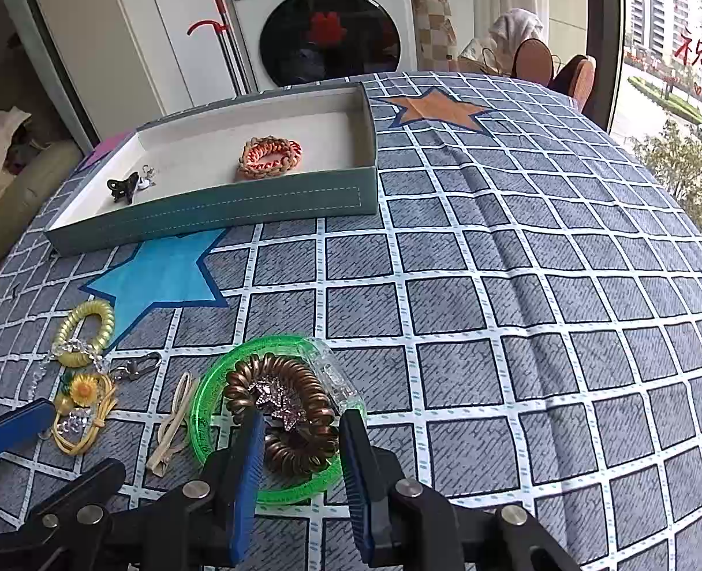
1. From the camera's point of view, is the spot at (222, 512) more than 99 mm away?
nope
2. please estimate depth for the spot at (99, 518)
roughly 50 mm
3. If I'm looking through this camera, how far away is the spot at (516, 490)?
roughly 115 mm
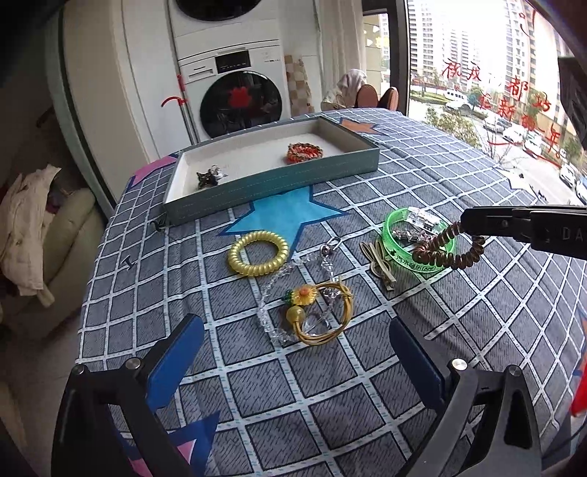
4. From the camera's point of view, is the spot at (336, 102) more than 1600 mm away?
nope
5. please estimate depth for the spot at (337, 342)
roughly 145 mm
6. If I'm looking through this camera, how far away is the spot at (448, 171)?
roughly 293 mm
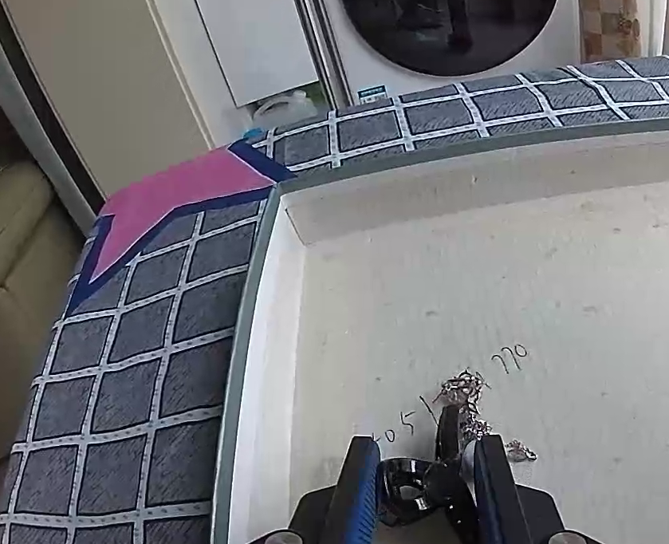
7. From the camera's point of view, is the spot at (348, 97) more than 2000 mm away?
nope
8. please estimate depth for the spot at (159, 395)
roughly 199 mm
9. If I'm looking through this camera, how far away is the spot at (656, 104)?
roughly 245 mm
